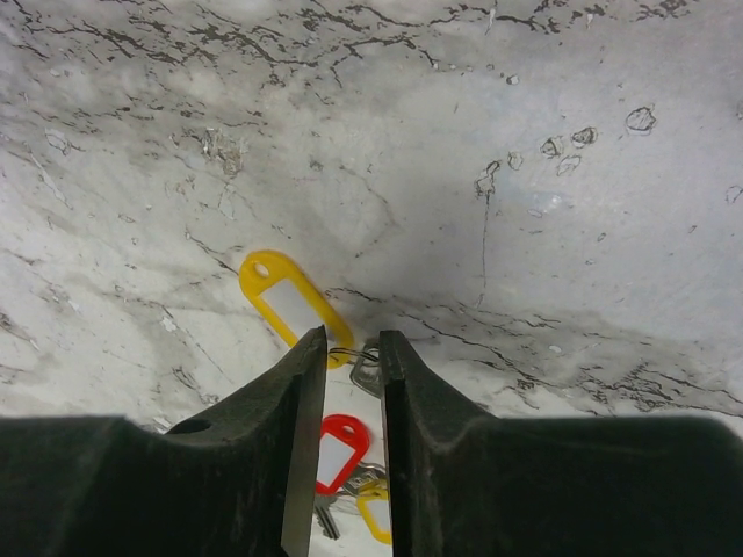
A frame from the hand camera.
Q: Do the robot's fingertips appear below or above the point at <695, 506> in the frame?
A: above
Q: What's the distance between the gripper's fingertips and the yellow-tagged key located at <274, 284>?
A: 0.031 m
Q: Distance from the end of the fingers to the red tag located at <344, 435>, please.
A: 0.056 m
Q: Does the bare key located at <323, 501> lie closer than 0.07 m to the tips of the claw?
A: nope
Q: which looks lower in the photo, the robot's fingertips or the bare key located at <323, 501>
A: the bare key located at <323, 501>
